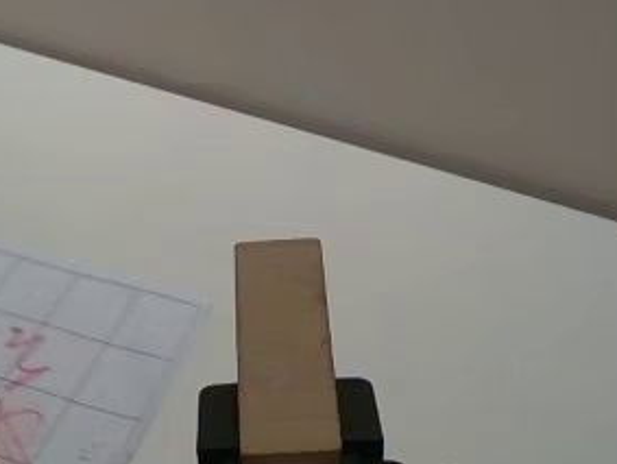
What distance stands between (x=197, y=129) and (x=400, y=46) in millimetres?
108

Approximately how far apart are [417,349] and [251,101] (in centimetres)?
17.0

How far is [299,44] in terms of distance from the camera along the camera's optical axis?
41.1cm

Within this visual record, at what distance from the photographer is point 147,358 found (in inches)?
12.57

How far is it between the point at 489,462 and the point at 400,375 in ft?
0.147

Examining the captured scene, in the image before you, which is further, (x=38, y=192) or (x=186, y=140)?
(x=186, y=140)

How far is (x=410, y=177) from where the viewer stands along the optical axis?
1.348 ft

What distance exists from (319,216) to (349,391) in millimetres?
221

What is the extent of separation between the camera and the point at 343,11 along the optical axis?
392 millimetres

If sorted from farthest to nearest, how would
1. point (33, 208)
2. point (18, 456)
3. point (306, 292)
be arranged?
point (33, 208) → point (18, 456) → point (306, 292)

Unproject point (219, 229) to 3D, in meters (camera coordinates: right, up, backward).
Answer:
(-0.039, 0.001, -0.374)

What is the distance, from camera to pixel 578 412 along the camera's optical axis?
0.322 metres

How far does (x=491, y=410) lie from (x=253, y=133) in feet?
0.599

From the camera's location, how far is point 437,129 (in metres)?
0.414

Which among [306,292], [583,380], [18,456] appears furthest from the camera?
[583,380]

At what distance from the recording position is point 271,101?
1.435 feet

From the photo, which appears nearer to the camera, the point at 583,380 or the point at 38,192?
the point at 583,380

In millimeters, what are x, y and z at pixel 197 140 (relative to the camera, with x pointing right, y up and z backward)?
(-55, 45, -418)

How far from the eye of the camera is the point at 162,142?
0.414 m

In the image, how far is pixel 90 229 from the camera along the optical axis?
0.366m

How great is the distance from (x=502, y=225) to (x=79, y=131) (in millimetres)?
206

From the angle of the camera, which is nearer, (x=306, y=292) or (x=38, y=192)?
(x=306, y=292)

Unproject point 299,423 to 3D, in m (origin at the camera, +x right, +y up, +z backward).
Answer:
(-0.002, -0.035, -0.161)
